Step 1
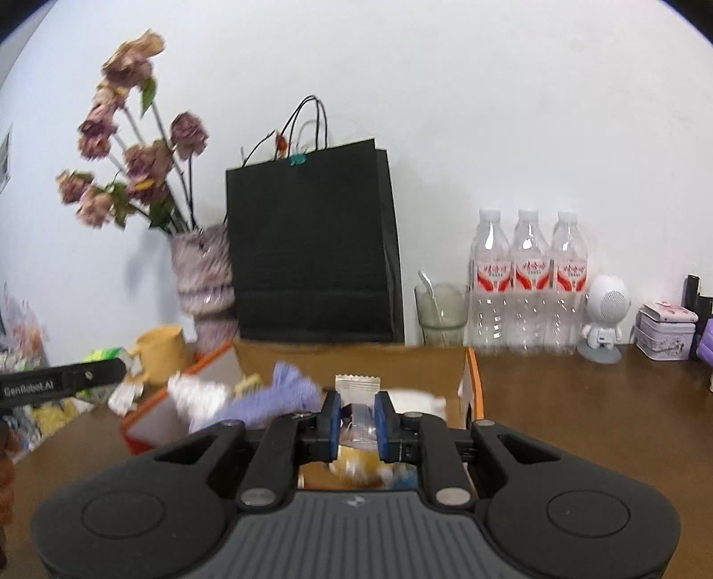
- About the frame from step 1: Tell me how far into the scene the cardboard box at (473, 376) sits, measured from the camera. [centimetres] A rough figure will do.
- 31 centimeters
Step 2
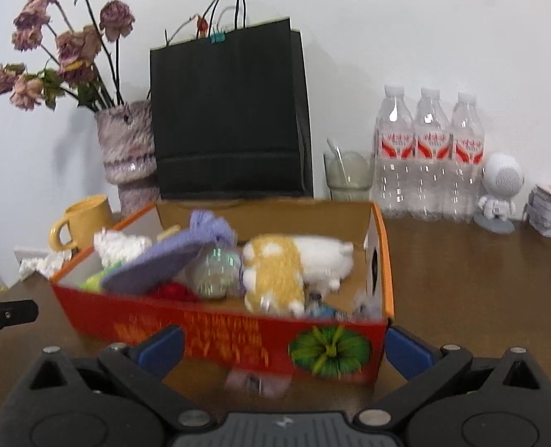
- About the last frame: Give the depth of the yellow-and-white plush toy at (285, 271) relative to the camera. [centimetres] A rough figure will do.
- 28 centimeters
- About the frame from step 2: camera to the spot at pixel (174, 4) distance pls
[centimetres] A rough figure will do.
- 48 centimeters
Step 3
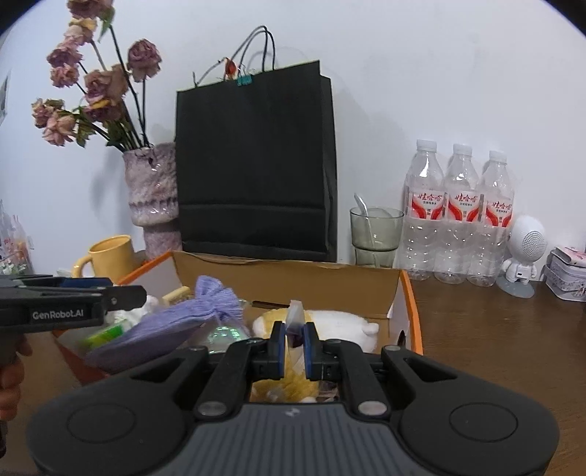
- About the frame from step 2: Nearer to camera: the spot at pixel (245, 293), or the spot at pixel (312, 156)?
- the spot at pixel (245, 293)
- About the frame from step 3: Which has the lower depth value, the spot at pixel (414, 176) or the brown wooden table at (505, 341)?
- the brown wooden table at (505, 341)
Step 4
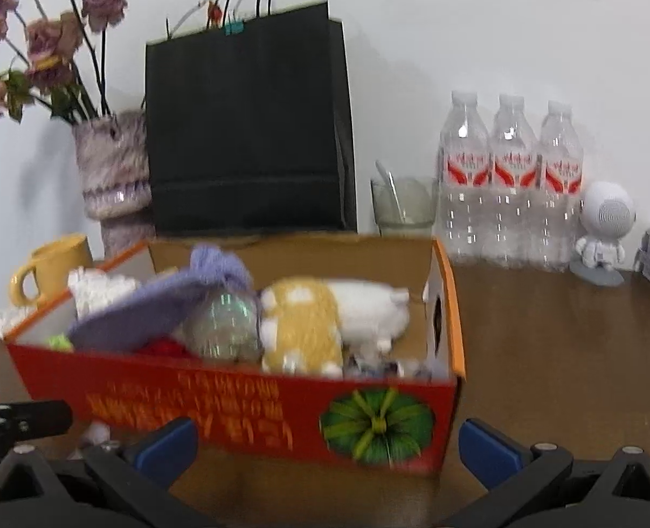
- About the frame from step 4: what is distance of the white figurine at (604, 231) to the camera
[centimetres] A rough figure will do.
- 43 centimeters
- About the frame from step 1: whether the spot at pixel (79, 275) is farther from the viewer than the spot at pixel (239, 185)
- yes
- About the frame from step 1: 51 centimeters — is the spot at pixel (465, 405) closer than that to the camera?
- yes
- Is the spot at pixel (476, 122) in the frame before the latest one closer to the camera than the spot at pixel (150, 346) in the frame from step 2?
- no
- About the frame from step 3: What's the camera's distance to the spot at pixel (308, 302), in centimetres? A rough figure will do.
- 35 centimeters
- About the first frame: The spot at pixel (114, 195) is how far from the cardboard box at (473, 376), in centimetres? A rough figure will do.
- 62 centimeters
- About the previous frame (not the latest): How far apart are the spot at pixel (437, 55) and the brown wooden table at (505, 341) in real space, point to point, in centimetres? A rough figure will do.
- 44 centimeters
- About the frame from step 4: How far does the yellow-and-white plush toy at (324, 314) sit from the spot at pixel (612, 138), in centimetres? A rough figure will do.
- 48 centimeters
